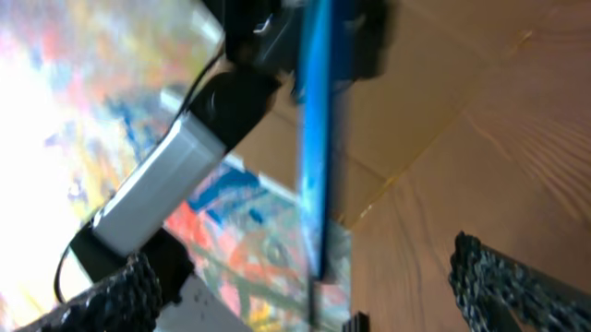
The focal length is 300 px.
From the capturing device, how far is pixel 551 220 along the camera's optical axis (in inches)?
14.35

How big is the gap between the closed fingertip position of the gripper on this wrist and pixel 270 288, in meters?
1.156

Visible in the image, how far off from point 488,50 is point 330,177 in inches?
30.41

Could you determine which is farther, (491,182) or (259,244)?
(259,244)

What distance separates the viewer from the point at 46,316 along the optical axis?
0.063 m

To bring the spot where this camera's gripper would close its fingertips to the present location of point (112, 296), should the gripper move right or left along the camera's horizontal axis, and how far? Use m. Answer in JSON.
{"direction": "left", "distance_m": 0.045}

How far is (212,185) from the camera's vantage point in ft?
3.297

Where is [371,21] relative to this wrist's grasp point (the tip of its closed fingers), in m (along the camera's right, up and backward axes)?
(0.049, 0.123, -0.088)

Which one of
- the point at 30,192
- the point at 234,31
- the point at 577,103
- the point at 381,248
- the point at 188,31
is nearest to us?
the point at 234,31

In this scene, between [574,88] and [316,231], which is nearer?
[316,231]

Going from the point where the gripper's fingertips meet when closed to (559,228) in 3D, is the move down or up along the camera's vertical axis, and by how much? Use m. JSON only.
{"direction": "down", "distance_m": 0.041}

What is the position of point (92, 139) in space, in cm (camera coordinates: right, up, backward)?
(-68.4, 8.5, -101.7)

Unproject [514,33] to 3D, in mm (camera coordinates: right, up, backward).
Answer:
(493, 291, -657)

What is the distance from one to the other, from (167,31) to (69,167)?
0.643 m

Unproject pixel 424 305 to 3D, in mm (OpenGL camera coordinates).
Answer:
(213, -229, -481)

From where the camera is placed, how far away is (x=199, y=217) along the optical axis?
3.526ft

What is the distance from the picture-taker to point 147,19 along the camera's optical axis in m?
0.838

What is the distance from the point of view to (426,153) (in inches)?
30.11

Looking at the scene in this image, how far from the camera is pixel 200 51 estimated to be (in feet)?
2.760

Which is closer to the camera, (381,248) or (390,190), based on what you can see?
(381,248)

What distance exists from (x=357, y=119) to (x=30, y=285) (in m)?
1.625

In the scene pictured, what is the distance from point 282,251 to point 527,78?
0.845 meters

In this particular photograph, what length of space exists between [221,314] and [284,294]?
32.29 inches

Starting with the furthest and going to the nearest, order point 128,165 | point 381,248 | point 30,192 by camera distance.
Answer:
point 30,192, point 128,165, point 381,248

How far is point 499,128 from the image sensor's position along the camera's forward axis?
0.554 meters

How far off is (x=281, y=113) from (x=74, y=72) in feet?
2.218

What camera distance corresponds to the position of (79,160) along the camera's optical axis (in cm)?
105.9
